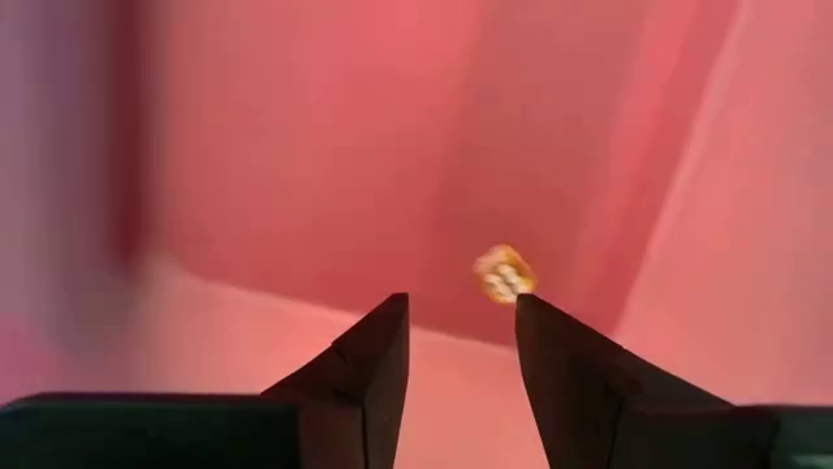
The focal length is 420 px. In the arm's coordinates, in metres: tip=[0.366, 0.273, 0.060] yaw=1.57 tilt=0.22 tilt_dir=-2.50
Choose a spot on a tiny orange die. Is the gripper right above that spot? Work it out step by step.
Tiny orange die: at (504, 276)
Spot straight below the gripper: (465, 267)
Error right in the image: about 0.014 m
Error up in the image: about -0.004 m
Image right, in the arm's axes = (cos(yaw), sin(yaw)) = (cos(1.57), sin(1.57)) = (0.001, 1.000)
Image up, in the arm's axes = (-sin(yaw), cos(yaw)) = (-1.000, 0.001)
Move = error right * image right + error up * image up = 0.014 * (0.001, 1.000) + (-0.004) * (-1.000, 0.001) = (0.004, 0.014) m
New position = tip + move = (0.366, 0.273) + (0.004, 0.014) = (0.370, 0.287) m
Distance to move = sqrt(0.004^2 + 0.014^2) = 0.015 m
Lined up (within 0.02 m)? 0.015 < 0.02, so yes
